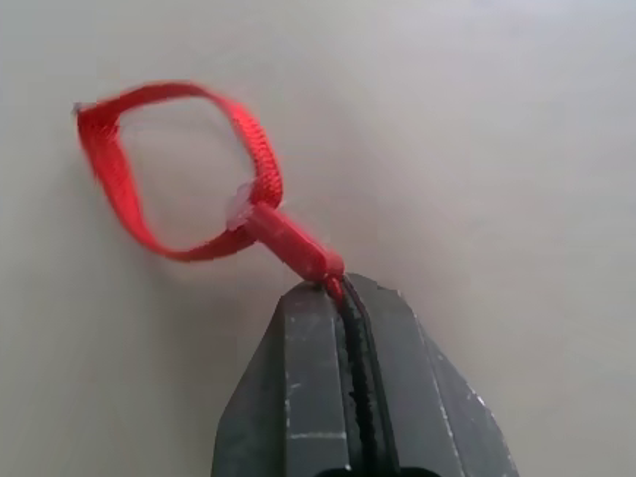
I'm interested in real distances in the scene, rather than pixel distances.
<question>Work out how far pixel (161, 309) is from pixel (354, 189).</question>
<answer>0.044 m</answer>
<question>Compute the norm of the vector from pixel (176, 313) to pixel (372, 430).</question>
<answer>0.049 m</answer>
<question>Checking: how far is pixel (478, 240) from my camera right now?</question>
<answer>0.112 m</answer>
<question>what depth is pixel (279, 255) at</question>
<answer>0.089 m</answer>
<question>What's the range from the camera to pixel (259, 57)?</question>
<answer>0.128 m</answer>
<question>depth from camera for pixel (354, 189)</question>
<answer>0.115 m</answer>
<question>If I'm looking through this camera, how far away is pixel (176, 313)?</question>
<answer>0.101 m</answer>
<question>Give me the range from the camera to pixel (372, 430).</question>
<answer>0.064 m</answer>
